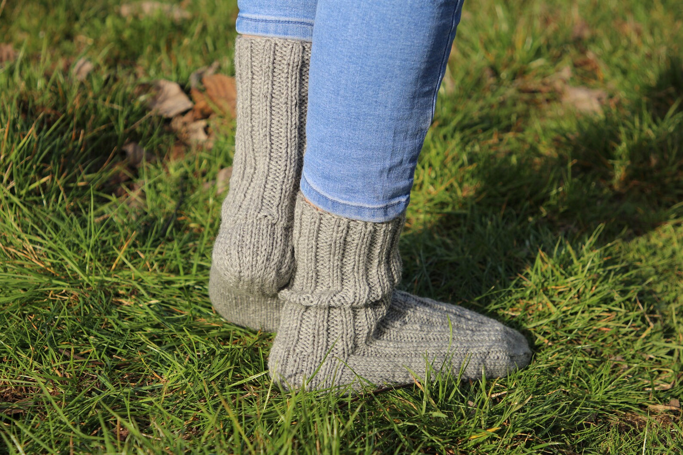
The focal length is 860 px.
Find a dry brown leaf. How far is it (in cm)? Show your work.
Position in the image: (584, 99)
Endpoints: (562, 96), (604, 102)
Span in the image = √((604 − 562)² + (102 − 96)²) = 42 px
Actual span ≈ 6.4 cm
Depth = focal length × actual span / span in the image = 860 × 6.4 / 42 = 131.0 cm
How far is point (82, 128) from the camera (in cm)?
102.1
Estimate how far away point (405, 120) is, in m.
0.645
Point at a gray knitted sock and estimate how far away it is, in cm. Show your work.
Position in the image: (262, 181)
Endpoints: (246, 324), (279, 40)
Span in the image = √((279 − 246)² + (324 − 40)²) = 286 px
Actual span ≈ 25.1 cm
Depth = focal length × actual span / span in the image = 860 × 25.1 / 286 = 75.5 cm
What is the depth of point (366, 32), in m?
0.617
